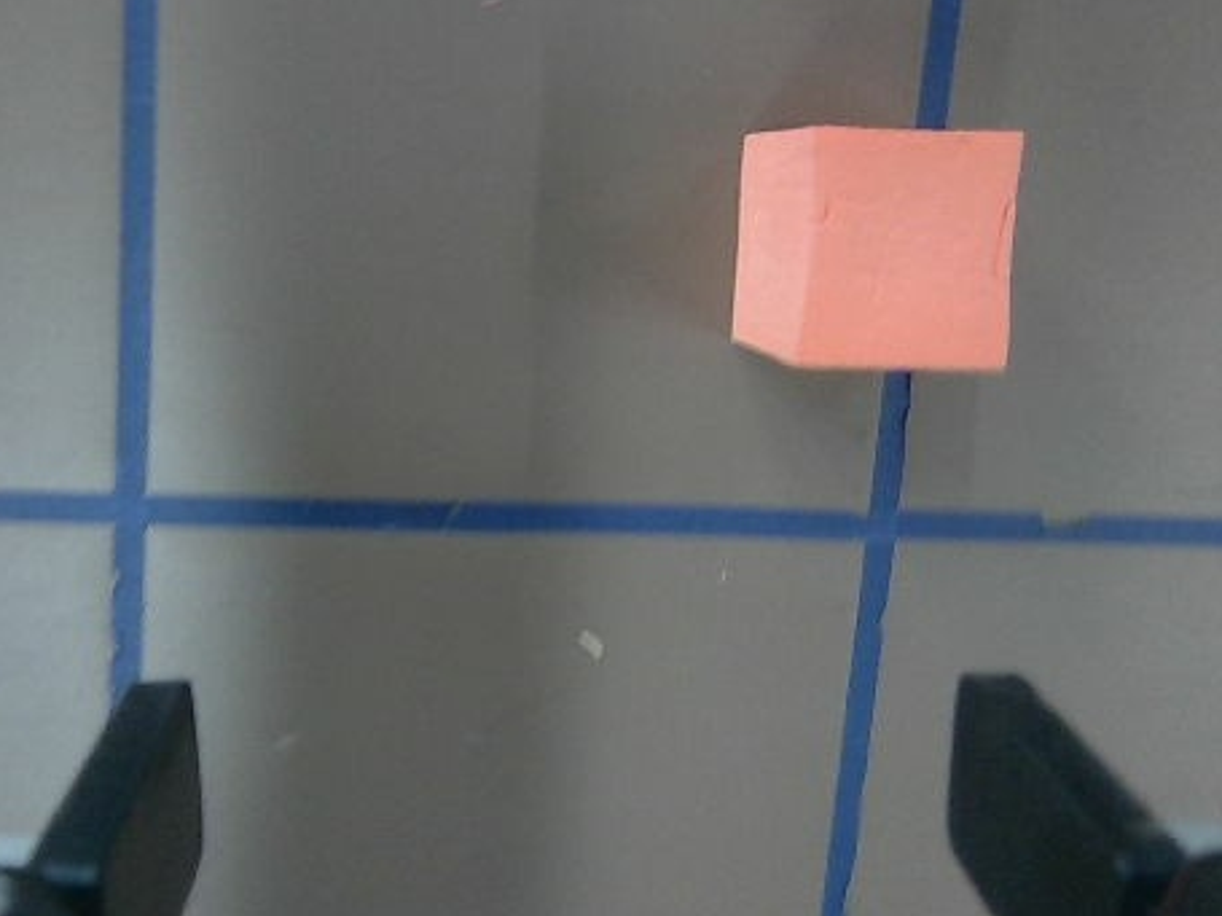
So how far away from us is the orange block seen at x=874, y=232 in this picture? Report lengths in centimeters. Depth: 32.4 cm.
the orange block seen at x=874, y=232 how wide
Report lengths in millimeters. I'd estimate 79 mm.
